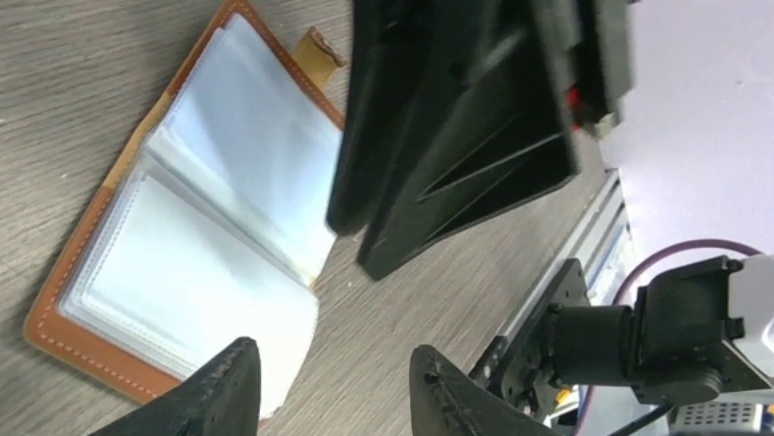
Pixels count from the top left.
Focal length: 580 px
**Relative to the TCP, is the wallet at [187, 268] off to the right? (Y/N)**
N

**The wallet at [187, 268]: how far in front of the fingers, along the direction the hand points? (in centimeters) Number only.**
5.4

